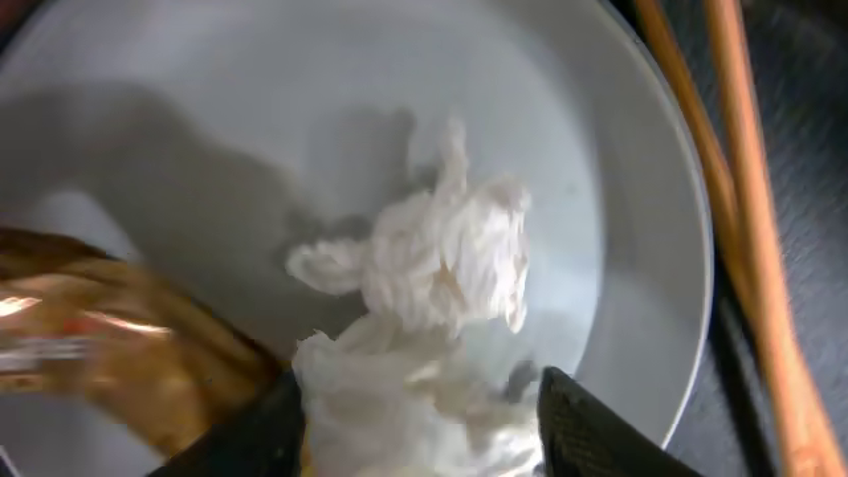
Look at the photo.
Q: In the camera's image, would moving the crumpled white tissue at pixel (437, 284) straight to the left head it toward the shiny wrapper at pixel (107, 346)?
[a] no
[b] yes
A: [b] yes
Q: If I poke the shiny wrapper at pixel (107, 346) on its left side, will it slide toward the centre of the photo?
[a] yes
[b] no
A: [a] yes
